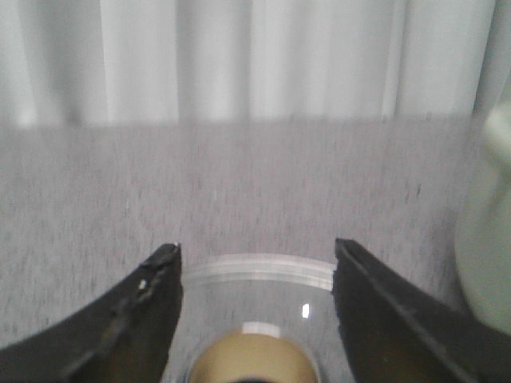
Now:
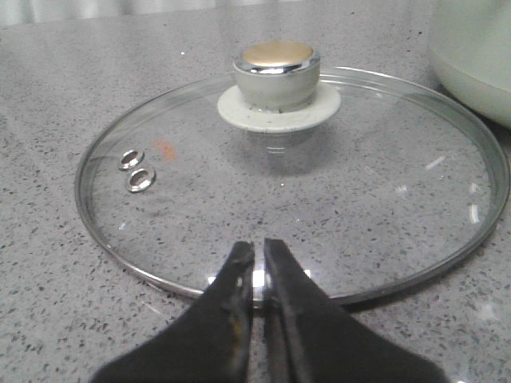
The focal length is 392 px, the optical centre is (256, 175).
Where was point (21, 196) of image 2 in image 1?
out of view
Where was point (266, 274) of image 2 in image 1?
moved
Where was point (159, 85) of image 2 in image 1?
[81, 275]
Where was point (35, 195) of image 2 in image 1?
out of view
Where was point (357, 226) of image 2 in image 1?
out of view
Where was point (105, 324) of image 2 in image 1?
out of view
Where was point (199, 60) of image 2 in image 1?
[146, 219]
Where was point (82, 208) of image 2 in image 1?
out of view
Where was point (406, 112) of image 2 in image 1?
hidden
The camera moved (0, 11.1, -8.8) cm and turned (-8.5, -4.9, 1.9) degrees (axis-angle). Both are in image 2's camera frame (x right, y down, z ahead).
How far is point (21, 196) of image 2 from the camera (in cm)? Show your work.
Match in image 1: out of view, so can't triangulate
Depth: about 23.2 cm
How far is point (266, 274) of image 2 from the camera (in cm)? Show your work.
Match in image 1: it moved, so can't triangulate
Depth: about 9.9 cm
